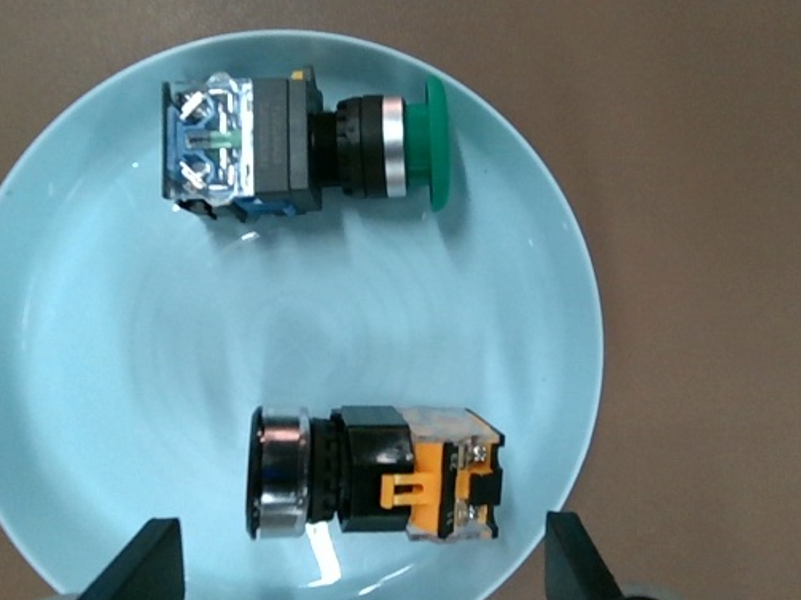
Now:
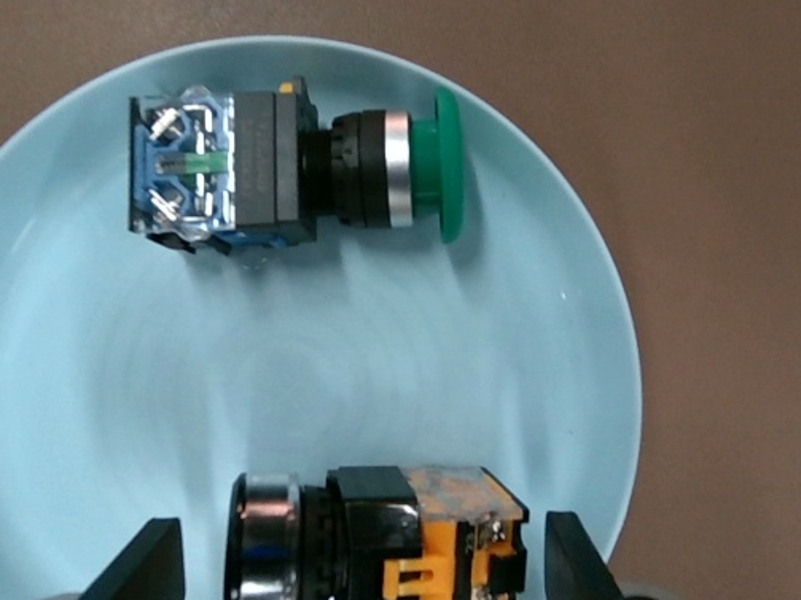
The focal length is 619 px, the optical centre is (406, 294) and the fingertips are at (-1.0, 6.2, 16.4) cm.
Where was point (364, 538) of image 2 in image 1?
[364, 456]
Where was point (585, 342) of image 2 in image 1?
[556, 301]
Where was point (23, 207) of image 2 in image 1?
[65, 180]
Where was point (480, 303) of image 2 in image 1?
[464, 265]
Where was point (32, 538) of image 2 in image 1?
[74, 470]
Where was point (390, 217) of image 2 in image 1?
[387, 188]
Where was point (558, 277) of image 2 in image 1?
[532, 244]
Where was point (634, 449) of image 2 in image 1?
[596, 395]
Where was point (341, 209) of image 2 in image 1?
[345, 180]
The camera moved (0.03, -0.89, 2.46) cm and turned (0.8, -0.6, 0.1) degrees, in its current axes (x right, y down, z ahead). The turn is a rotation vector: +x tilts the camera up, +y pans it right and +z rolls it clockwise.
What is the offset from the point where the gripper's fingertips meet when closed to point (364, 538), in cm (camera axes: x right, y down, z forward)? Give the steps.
Match in image 1: (364, 456)
Lens distortion: small
Corrected for the turn = (364, 456) rotated by (-0.8, 0.6, -0.1) degrees = (371, 465)
Shift in y = 465 - 538 = -73 px
Pixels from centre = 465 - 294 = 171 px
Depth = (focal length * move down - pixels from centre * move ahead) / shift = (619 * (-0.89) - 171 * 2.46) / (-73) = (-550.91 - 420.66) / (-73) = -971.57 / (-73) = 13.3 cm
Right of the camera = (x - centre x) * depth / focal length = (364 - 406) * 13.3 / 619 = -0.9 cm
Down from the camera = (y - centre y) * depth / focal length = (538 - 294) * 13.3 / 619 = 5.2 cm
Offset = (right, down, depth) - fingertips = (-0.9, 5.2, 13.3) - (-1.0, 6.2, 16.4) = (0.1, -1.0, -3.1) cm
Between the fingers? maybe
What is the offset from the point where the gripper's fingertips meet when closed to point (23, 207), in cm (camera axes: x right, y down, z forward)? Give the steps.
Match in image 1: (65, 180)
Lens distortion: small
Corrected for the turn = (65, 180) rotated by (-0.8, 0.6, -0.1) degrees = (74, 190)
Shift in x = 74 - 23 = 51 px
Pixels from centre = 74 - 406 = -332 px
Depth = (focal length * move right - pixels from centre * move ahead) / shift = (619 * 0.03 - (-332) * 2.46) / 51 = (18.57 - (-816.72)) / 51 = 835.29 / 51 = 16.4 cm
Right of the camera ~ -10.3 cm
Down from the camera ~ -2.3 cm
Offset = (right, down, depth) - fingertips = (-10.3, -2.3, 16.4) - (-1.0, 6.2, 16.4) = (-9.3, -8.5, 0.0) cm
Between the fingers? no
